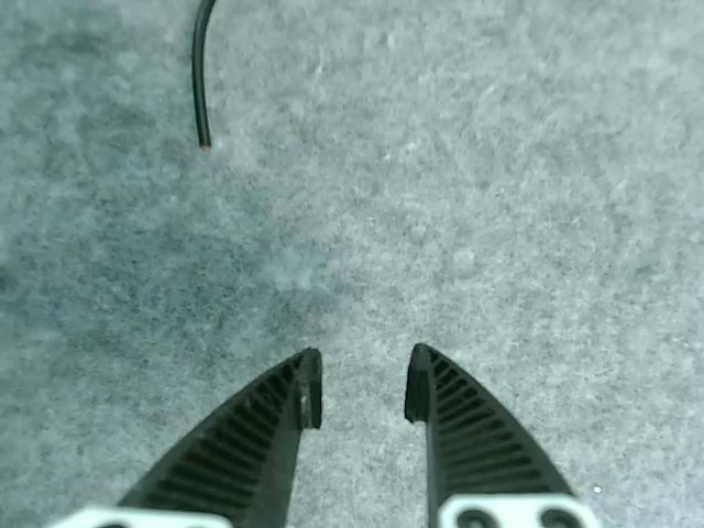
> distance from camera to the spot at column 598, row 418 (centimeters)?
Estimated at 16.1 cm.
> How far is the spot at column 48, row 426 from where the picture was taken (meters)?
0.149 m, roughly.
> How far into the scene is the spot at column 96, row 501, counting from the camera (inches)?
5.8 in from the camera.
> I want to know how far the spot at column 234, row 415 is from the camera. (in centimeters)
I'd estimate 9.9 cm.
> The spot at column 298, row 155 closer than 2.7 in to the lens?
No.
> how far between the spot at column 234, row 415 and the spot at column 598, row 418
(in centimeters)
Somewhere around 12.0 cm.
